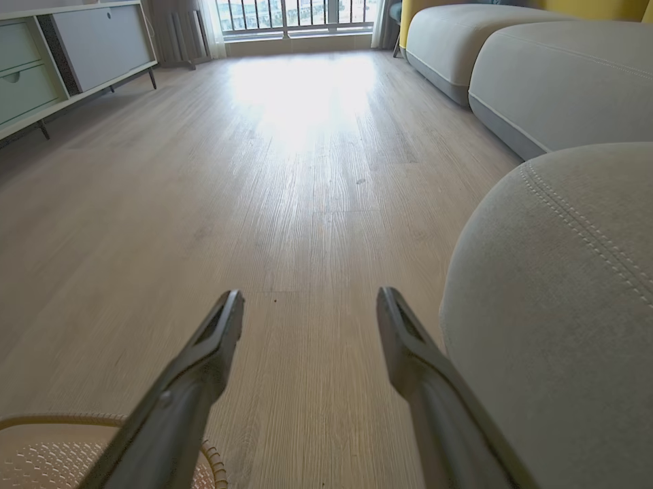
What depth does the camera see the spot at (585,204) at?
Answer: 25.3 centimetres
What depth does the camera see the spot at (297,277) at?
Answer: 70.1 centimetres
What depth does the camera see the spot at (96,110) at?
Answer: 187.4 centimetres
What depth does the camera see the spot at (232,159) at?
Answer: 120.7 centimetres
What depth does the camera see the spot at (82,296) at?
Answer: 67.5 centimetres
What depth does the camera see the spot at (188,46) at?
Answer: 280.1 centimetres
